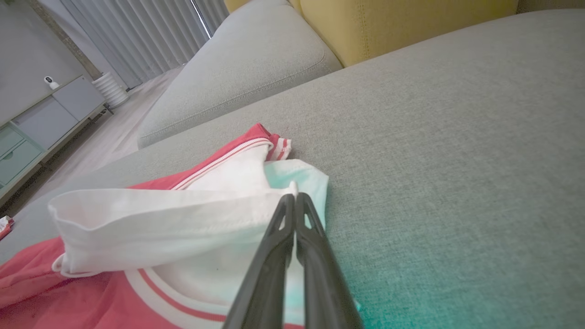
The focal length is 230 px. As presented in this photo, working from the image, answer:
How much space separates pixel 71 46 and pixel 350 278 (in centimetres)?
388.5

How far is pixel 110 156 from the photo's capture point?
63.24 inches

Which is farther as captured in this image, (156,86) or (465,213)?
(156,86)

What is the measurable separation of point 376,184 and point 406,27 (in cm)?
38.2

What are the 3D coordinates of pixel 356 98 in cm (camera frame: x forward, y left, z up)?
(22.7, -6.5, 8.5)

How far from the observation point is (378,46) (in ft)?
1.34

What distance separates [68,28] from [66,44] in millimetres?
484

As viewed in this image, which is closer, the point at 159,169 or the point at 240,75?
the point at 159,169

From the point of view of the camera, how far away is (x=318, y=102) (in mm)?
251

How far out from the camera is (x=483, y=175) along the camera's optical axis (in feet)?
0.41

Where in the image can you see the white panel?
(183,215)

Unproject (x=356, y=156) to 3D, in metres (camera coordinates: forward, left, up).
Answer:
(0.168, -0.047, 0.020)

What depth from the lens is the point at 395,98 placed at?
0.672ft

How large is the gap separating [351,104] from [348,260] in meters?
0.16

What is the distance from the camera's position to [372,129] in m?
0.18

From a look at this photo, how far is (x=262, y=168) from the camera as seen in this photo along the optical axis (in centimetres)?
14.7

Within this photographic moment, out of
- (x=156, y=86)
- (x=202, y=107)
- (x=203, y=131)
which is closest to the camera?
(x=203, y=131)

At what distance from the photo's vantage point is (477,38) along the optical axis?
24.6 centimetres
